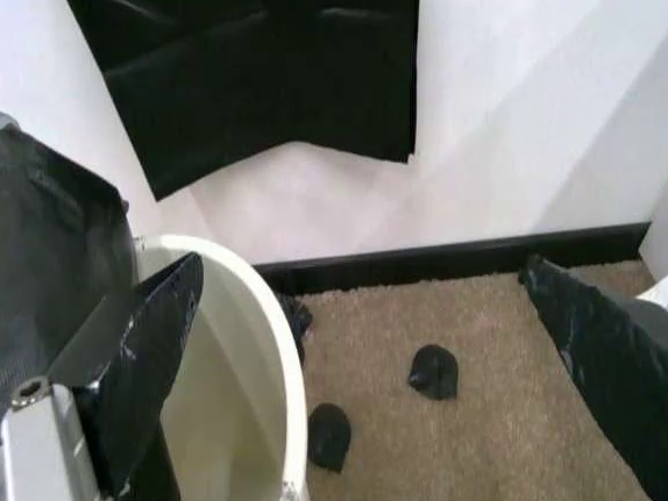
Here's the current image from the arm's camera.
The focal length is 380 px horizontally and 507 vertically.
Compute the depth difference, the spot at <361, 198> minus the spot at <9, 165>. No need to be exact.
That's about 13 inches.
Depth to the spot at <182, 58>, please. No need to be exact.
I'd say 14 inches.
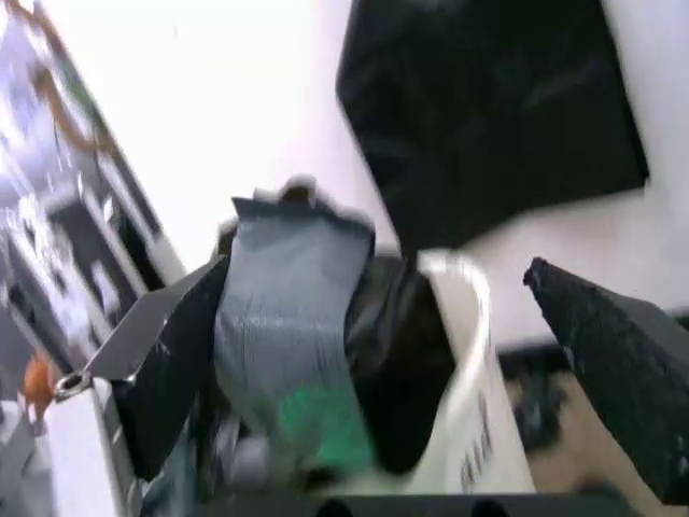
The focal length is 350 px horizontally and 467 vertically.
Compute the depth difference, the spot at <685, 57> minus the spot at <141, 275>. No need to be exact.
That's about -37 inches.
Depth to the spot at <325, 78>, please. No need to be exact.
I'd say 22 inches.
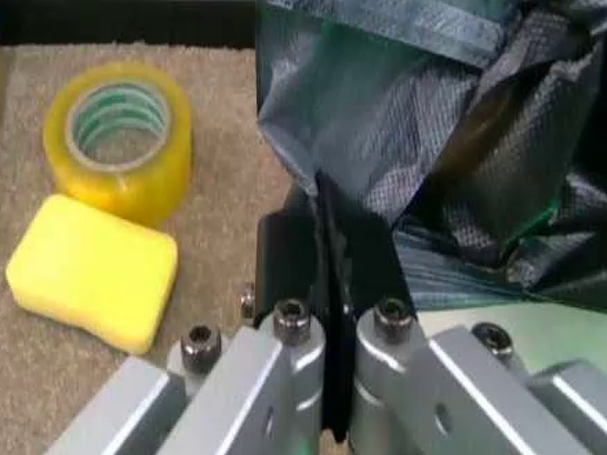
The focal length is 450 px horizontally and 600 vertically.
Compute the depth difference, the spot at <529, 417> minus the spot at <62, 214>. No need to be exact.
That's about -11 inches.
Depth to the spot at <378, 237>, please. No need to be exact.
I'd say 5 inches.
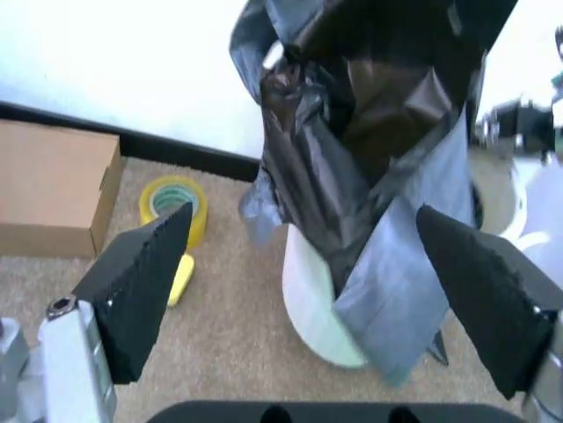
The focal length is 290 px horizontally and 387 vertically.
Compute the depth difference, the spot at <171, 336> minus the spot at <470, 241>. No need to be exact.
That's about 14 inches.
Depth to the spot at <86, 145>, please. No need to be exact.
I'd say 21 inches.
